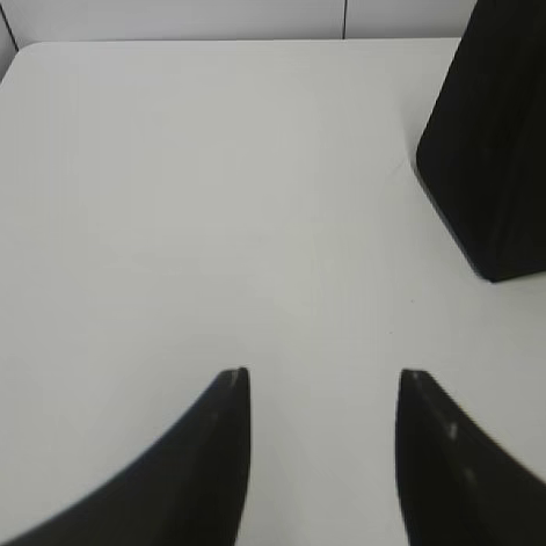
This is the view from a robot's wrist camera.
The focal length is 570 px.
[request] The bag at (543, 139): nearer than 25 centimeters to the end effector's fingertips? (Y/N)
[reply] N
